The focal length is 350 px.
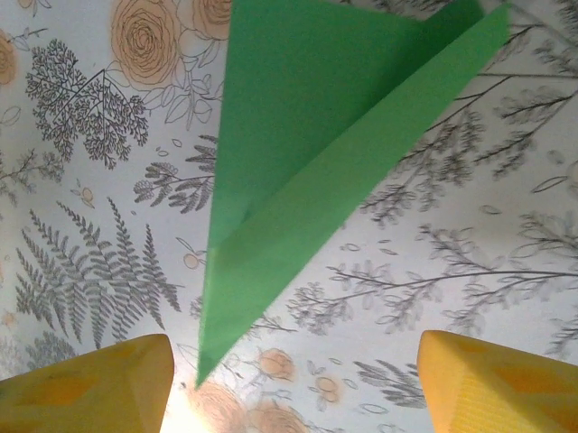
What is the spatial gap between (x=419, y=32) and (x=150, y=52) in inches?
4.42

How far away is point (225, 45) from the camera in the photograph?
0.14 meters

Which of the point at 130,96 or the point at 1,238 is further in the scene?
the point at 1,238

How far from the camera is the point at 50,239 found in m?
0.22

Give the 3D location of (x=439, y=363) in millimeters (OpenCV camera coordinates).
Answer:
(35, 35, 83)

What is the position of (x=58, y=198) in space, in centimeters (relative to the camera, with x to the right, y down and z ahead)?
(-13.7, -1.0, 20.5)

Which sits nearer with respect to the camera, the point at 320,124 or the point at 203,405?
the point at 320,124

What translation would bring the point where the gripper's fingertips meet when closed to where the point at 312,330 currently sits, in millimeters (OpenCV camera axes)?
(8, 16, 65)

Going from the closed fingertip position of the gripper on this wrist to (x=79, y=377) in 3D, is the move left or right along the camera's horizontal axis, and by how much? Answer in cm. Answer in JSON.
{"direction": "left", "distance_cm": 4.4}

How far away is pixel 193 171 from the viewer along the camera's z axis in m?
0.16

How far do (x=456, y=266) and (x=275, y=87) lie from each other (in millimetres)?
95

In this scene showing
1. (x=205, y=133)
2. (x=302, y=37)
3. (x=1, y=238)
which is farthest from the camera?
(x=1, y=238)

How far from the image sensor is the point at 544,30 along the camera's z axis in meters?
0.10

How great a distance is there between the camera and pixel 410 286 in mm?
135

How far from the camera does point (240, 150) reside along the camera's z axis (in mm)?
148

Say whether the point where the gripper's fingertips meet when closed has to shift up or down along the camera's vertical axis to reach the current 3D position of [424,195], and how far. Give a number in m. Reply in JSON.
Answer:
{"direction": "up", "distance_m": 0.043}

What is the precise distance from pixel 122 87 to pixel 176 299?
0.358 feet

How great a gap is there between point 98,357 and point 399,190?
0.10 metres

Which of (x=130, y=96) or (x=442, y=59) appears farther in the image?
(x=130, y=96)

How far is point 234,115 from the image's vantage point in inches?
5.72

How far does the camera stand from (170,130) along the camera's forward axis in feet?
0.53

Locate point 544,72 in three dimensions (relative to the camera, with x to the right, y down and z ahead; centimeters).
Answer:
(7.4, -4.2, 10.3)

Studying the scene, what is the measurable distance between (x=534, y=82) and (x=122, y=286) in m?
0.21

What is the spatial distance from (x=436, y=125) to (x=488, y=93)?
1.7 centimetres

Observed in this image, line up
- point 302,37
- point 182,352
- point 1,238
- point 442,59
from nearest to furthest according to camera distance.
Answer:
point 442,59, point 302,37, point 182,352, point 1,238

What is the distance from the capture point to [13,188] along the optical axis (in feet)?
0.72

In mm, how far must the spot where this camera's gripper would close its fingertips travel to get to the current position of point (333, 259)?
57
